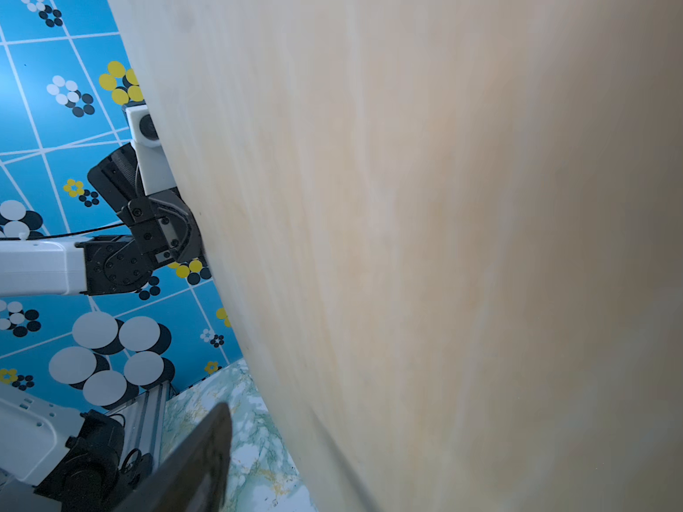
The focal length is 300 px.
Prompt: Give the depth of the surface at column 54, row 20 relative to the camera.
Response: 19.9 inches

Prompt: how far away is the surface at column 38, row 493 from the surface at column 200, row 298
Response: 15.1 inches

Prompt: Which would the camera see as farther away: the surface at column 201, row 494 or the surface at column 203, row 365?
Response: the surface at column 203, row 365

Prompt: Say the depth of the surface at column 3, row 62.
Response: 19.2 inches

